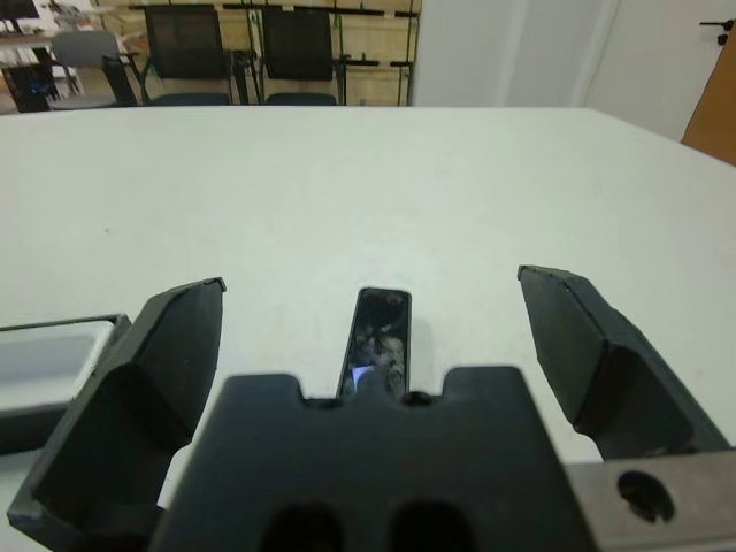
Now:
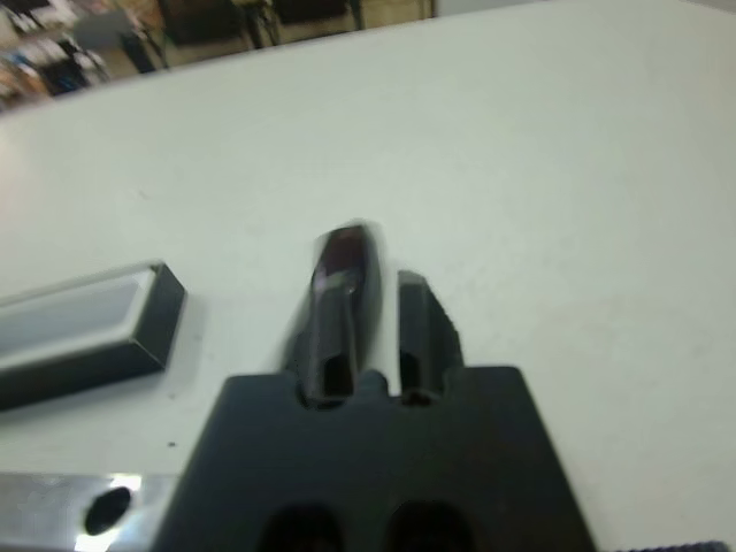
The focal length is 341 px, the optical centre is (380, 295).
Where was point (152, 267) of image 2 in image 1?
[110, 318]
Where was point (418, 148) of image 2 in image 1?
[395, 224]
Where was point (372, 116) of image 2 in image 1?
[353, 186]
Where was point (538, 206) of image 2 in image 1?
[503, 296]
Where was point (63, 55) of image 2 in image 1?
[36, 61]
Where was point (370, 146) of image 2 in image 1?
[351, 215]
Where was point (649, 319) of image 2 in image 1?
hidden
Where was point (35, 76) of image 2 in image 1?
[2, 76]
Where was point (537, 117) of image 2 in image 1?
[501, 212]
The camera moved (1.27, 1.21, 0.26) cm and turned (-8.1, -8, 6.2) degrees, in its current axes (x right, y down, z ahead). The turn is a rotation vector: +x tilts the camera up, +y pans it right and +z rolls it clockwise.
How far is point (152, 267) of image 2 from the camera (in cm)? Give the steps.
Same point in image 1: (110, 318)
Lens distortion: small
Corrected for the turn = (110, 318) rotated by (8.1, 8, -6.2) degrees = (182, 294)
Shift in x = 182 - 152 = 30 px
Pixels from centre = 182 - 380 = -198 px
Depth = (focal length * move right - pixels from centre * move ahead) / shift = (341 * 1.27 - (-198) * 0.26) / 30 = (433.07 - (-51.48)) / 30 = 484.55 / 30 = 16.2 cm
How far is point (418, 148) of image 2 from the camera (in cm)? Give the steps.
Same point in image 1: (395, 224)
Lens distortion: small
Corrected for the turn = (395, 224) rotated by (8.1, 8, -6.2) degrees = (434, 166)
Shift in y = 166 - 148 = 18 px
Pixels from centre = 166 - 295 = -129 px
Depth = (focal length * move down - pixels from centre * move ahead) / shift = (341 * 1.21 - (-129) * 0.26) / 18 = (412.61 - (-33.54)) / 18 = 446.15 / 18 = 24.8 cm
